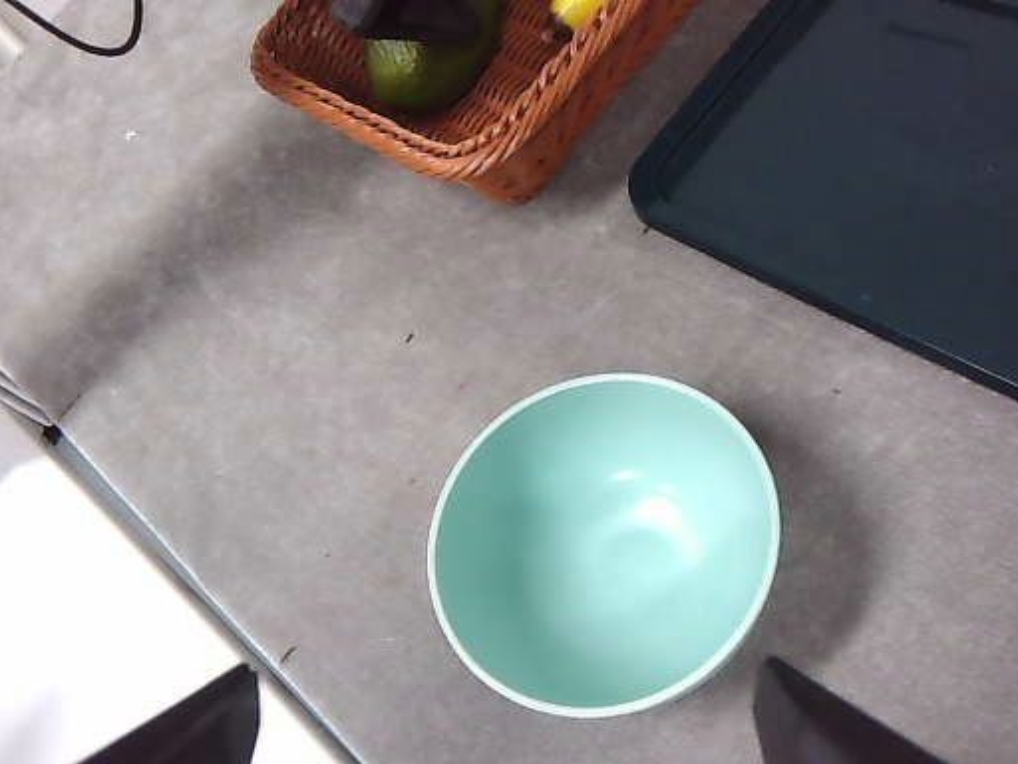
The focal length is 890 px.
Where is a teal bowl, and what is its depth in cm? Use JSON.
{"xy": [605, 544], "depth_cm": 34.8}
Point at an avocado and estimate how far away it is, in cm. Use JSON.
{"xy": [422, 68], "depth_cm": 45.1}
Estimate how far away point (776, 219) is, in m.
0.381
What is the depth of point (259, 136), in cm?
54.6
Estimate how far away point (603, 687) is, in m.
0.295
